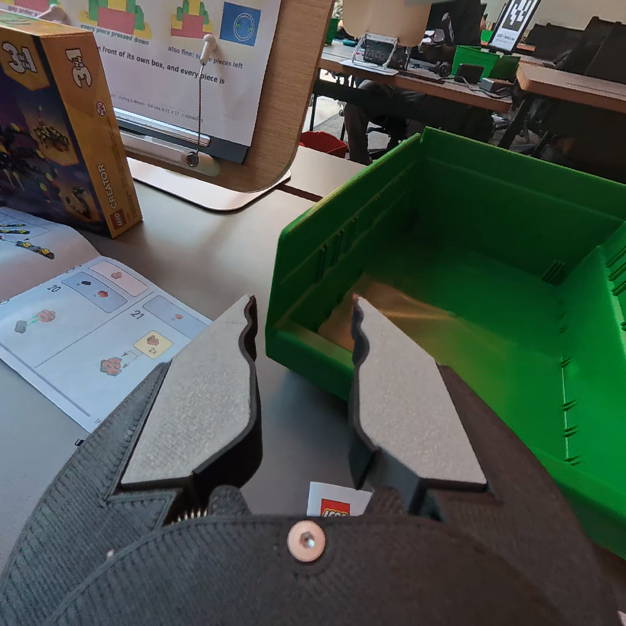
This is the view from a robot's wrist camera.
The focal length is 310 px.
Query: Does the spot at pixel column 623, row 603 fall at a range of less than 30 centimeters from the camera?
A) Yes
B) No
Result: A) Yes
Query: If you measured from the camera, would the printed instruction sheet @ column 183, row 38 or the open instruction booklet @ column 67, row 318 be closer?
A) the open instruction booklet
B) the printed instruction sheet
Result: A) the open instruction booklet
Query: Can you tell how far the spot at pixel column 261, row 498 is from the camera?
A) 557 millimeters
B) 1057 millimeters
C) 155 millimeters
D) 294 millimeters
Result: C) 155 millimeters
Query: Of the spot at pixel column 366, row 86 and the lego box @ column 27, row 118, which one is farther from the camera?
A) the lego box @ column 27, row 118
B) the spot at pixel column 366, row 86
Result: B) the spot at pixel column 366, row 86
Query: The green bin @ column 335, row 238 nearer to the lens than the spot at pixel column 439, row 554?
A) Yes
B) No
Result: B) No
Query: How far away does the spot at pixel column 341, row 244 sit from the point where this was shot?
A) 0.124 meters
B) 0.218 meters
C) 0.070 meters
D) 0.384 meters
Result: B) 0.218 meters
